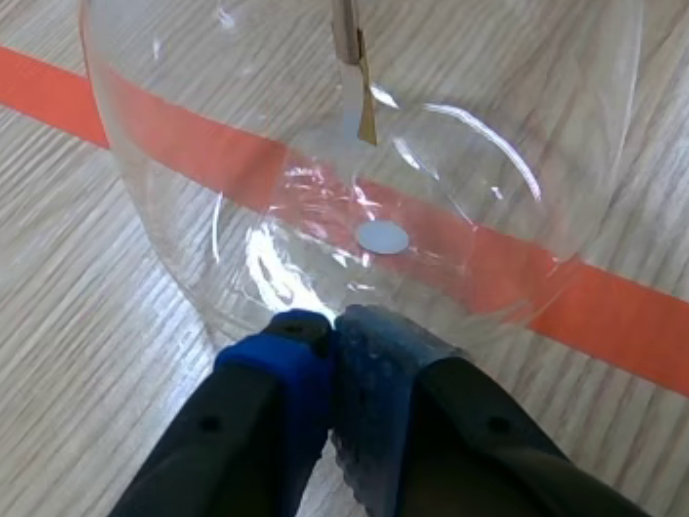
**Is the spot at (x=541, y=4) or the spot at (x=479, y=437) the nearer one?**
spot at (x=479, y=437)

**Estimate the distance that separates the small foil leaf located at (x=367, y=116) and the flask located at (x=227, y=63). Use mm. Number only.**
49

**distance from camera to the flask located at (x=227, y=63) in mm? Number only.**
220

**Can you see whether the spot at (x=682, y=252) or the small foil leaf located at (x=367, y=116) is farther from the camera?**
small foil leaf located at (x=367, y=116)

